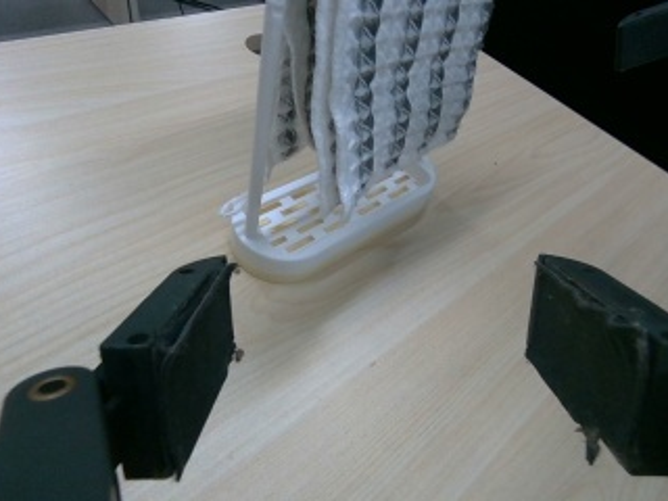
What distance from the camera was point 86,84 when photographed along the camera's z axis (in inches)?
14.77

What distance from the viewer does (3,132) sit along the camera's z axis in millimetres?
324

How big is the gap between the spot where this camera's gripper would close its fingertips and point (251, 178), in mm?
139

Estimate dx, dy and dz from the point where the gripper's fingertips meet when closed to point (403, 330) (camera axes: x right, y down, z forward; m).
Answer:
(0.031, 0.042, 0.166)

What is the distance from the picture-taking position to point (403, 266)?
313 millimetres

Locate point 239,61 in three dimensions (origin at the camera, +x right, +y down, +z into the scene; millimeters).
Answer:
(-92, -183, 440)

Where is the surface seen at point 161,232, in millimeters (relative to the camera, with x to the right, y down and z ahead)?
(-110, -11, 293)

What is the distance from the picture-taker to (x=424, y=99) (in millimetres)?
241

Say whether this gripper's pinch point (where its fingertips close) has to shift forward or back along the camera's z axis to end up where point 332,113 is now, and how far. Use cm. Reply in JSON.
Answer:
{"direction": "forward", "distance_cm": 6.9}

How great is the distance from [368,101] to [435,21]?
5.6cm

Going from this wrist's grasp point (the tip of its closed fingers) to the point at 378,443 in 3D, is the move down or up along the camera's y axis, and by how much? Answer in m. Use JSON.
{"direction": "down", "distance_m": 0.092}

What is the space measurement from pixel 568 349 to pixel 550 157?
411mm

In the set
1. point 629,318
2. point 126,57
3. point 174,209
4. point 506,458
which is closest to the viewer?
point 629,318

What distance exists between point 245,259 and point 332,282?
0.188 ft

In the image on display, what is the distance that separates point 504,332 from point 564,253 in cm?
10.6

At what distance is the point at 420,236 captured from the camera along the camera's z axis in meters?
0.334

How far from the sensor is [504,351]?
28.3 cm

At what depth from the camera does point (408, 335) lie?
0.278 m

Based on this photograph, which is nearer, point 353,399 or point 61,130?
point 353,399

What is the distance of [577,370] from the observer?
0.074 metres

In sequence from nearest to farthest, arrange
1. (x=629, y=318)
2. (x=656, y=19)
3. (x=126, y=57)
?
(x=629, y=318) → (x=656, y=19) → (x=126, y=57)

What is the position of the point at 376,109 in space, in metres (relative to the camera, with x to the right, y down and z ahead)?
(0.020, -0.064, 0.206)

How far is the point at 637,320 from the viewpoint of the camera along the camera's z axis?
0.197ft

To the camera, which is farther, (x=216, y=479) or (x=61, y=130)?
(x=61, y=130)

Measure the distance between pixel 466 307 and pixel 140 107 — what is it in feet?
0.973

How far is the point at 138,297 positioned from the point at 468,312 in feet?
0.670
